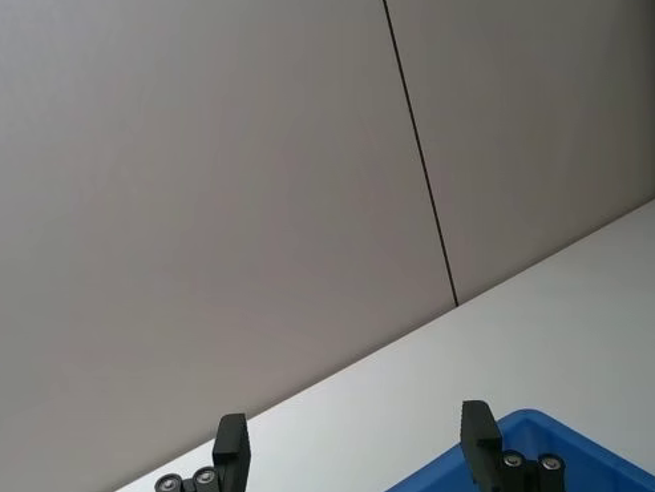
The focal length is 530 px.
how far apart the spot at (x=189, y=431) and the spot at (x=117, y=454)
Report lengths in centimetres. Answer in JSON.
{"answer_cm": 6.9}
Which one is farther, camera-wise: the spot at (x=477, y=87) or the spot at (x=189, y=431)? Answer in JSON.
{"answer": "spot at (x=477, y=87)"}
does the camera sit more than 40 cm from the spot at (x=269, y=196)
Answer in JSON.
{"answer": true}
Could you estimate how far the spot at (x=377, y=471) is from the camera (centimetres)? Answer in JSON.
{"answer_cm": 42.8}
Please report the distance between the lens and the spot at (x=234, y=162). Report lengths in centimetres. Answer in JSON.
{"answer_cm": 50.8}
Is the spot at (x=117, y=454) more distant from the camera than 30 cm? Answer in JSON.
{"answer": true}
